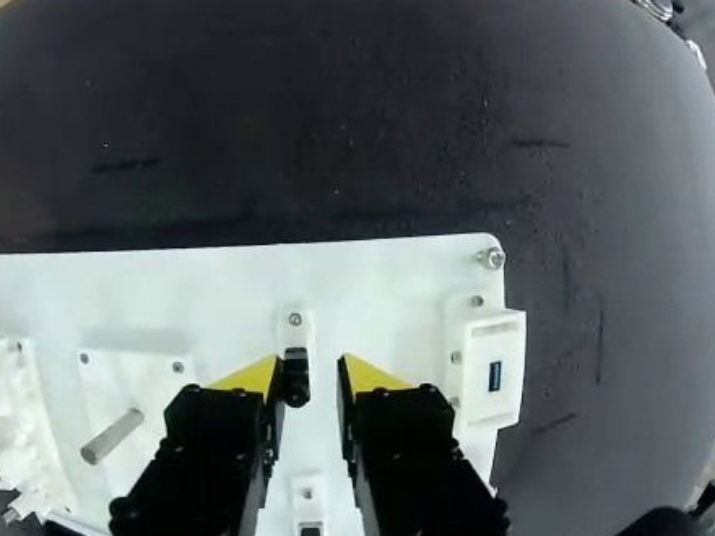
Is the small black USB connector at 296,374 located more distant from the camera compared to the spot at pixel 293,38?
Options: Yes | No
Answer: No
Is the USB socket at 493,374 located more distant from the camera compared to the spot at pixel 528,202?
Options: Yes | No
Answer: No
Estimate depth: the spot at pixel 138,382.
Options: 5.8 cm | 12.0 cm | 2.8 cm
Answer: 12.0 cm
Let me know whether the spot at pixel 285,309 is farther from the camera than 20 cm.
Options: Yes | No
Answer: No
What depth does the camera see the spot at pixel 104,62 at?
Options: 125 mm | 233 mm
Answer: 125 mm
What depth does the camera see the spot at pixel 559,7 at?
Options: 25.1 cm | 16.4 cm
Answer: 16.4 cm
